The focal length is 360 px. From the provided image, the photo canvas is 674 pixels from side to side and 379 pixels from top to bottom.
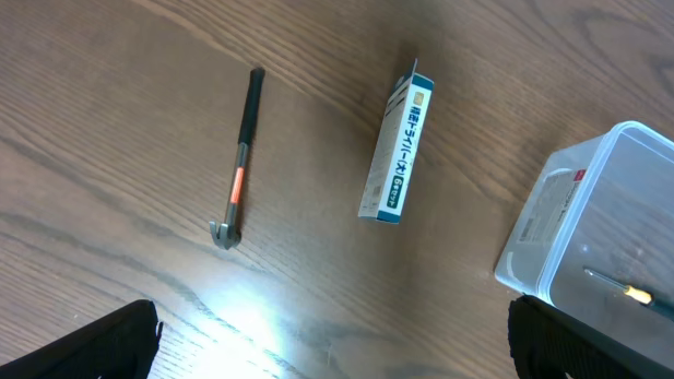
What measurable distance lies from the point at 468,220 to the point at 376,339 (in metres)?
0.161

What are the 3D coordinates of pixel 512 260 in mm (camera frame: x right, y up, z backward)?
(179, -73, -362)

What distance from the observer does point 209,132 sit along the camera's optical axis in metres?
0.368

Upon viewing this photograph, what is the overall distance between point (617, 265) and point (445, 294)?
20.9 centimetres

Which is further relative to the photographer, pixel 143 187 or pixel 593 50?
pixel 593 50

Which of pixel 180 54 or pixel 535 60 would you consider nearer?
pixel 180 54

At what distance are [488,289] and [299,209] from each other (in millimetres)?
224

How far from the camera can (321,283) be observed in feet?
1.208

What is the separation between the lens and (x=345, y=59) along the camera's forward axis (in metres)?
0.390

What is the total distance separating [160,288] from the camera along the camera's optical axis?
35.1 cm

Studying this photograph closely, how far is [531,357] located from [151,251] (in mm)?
356

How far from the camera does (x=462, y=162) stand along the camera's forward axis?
1.297ft

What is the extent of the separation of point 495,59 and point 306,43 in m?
0.218

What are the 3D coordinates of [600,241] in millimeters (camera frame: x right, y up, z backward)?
(302, -60, -405)

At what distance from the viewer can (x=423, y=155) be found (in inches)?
15.38

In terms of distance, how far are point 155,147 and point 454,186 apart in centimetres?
32.0

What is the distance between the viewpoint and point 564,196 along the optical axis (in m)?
0.333

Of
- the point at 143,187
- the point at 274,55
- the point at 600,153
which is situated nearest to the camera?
the point at 600,153

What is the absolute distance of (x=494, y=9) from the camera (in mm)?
414

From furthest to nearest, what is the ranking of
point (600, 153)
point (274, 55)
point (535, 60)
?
point (535, 60), point (274, 55), point (600, 153)

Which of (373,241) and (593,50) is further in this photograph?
(593,50)

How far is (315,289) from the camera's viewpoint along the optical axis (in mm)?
367

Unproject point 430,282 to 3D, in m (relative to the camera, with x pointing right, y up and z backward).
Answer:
(0.100, -0.099, -0.381)
